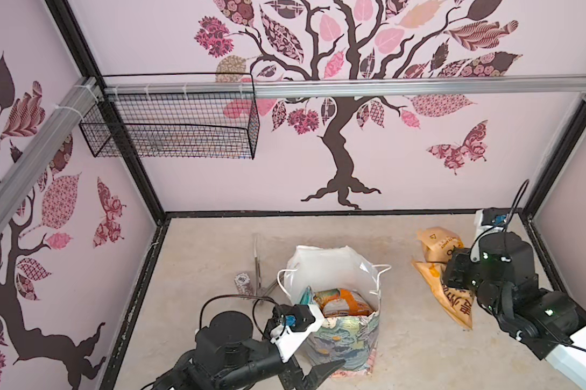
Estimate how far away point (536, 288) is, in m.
0.55
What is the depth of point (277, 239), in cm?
117.0
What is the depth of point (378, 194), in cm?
123.5
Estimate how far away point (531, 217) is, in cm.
127.1
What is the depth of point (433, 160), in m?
1.15
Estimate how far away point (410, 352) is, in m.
0.94
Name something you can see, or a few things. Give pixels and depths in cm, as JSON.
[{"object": "metal tongs", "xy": [256, 263], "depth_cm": 109.4}]
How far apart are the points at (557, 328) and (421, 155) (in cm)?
74.7
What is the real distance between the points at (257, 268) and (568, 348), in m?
0.79
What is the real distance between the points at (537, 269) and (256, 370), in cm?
88.4
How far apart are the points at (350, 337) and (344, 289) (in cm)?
23.3
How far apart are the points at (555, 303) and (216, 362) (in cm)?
45.0
